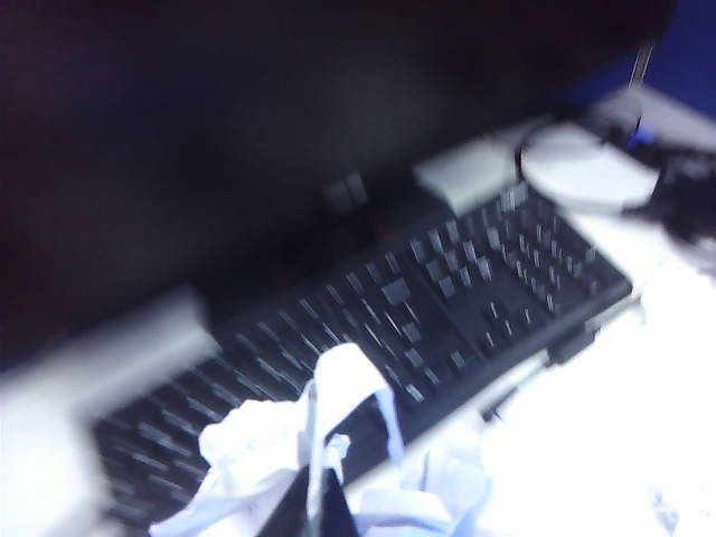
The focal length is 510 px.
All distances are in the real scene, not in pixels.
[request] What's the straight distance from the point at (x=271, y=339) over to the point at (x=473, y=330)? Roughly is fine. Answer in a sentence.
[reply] The distance is about 6 inches.
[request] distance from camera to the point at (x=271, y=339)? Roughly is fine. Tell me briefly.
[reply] 16 inches from the camera.
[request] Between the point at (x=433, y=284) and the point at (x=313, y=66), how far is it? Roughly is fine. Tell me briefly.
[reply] 8 inches or so.
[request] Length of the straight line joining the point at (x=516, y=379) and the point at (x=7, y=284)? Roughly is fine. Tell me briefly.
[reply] 13 inches
